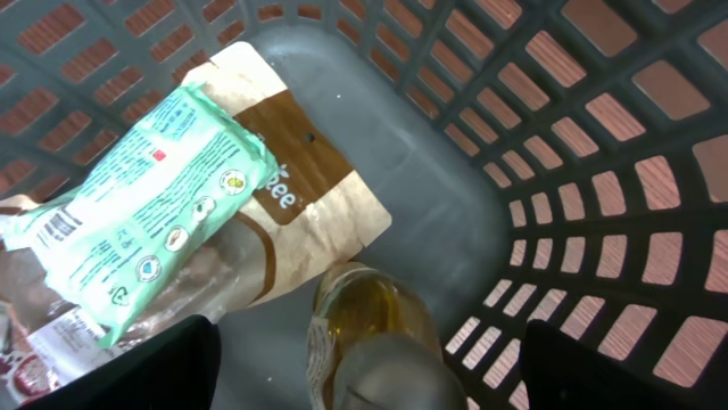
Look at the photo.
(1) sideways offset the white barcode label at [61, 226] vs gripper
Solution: 0.143m to the left
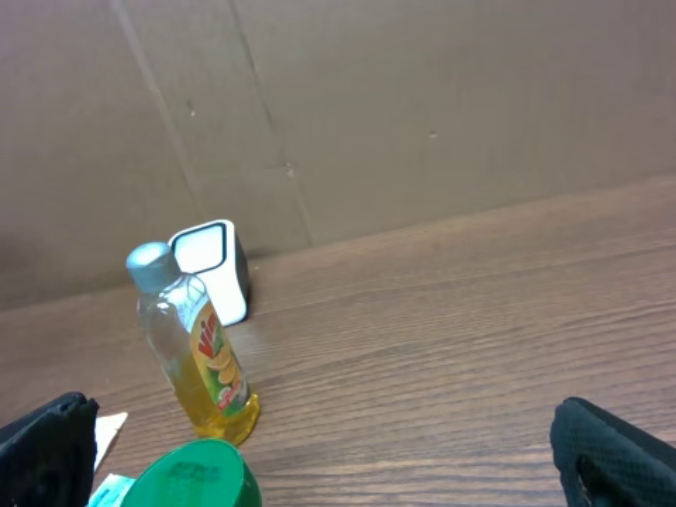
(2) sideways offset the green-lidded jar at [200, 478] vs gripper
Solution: 0.068m to the left
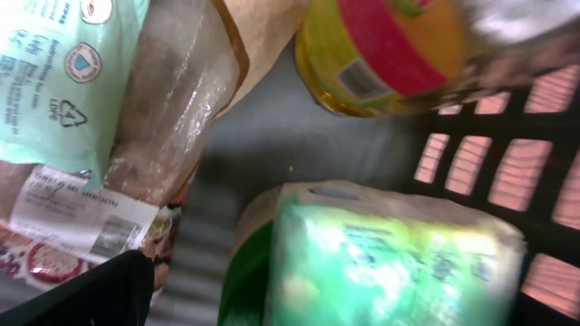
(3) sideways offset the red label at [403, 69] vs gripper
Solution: 0.031m to the right
